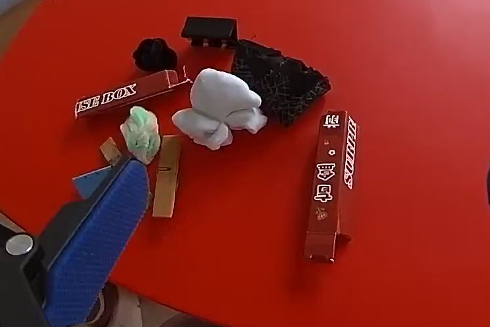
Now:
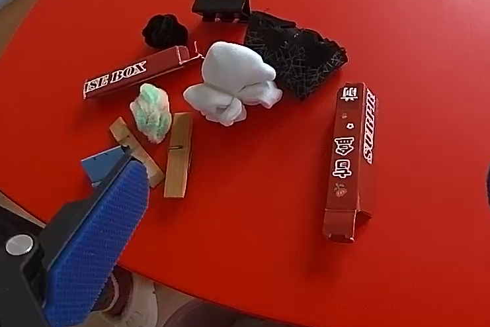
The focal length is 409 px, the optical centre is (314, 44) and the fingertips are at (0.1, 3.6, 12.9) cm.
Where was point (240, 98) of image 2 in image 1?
[226, 123]
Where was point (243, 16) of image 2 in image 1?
[231, 42]
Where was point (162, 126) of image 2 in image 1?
[151, 148]
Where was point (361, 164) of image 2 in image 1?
[341, 189]
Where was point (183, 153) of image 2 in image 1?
[171, 174]
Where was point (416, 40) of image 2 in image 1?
[398, 69]
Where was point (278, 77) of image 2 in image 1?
[264, 103]
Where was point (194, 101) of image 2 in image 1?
[182, 125]
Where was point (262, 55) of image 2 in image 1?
[248, 82]
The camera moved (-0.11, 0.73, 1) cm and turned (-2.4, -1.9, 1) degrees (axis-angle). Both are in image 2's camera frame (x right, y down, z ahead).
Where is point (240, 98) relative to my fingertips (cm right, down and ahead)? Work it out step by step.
Match in image 1: (226, 123)
Lens distortion: small
Corrected for the turn = (226, 123) rotated by (2.4, 1.9, -1) degrees = (242, 106)
Shift in y = 106 - 98 = 8 px, too small to triangulate
Depth by eye ≈ 23.3 cm
Right of the camera = (x - centre x) · depth / focal length = (240 - 314) · 23.3 / 409 = -4.2 cm
Down from the camera = (y - centre y) · depth / focal length = (98 - 44) · 23.3 / 409 = 3.1 cm
Offset = (right, down, depth) - fingertips = (-4.2, 3.1, 23.3) - (0.1, 3.6, 12.9) = (-4.3, -0.5, 10.4) cm
Would the fingertips close on that exact spot? no
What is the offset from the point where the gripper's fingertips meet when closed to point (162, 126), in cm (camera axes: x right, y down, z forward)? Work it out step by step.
Match in image 1: (151, 148)
Lens distortion: too large to triangulate
Depth by eye ≈ 24.2 cm
Right of the camera ≈ -9.6 cm
Down from the camera ≈ 5.2 cm
Offset = (right, down, depth) - fingertips = (-9.6, 5.2, 24.2) - (0.1, 3.6, 12.9) = (-9.7, 1.6, 11.3) cm
Would the fingertips close on that exact spot? no
